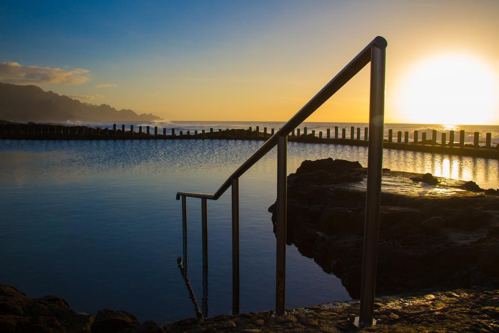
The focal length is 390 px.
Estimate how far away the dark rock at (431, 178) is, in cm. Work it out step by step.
Edges: (422, 176), (438, 181)
Real size ≈ 38.4 cm
Size in pixels = sqrt((438 - 422)^2 + (181 - 176)^2) = 17 px
Depth = focal length * real size / size in pixels = 390 * 38.4 / 17 = 880.9 cm
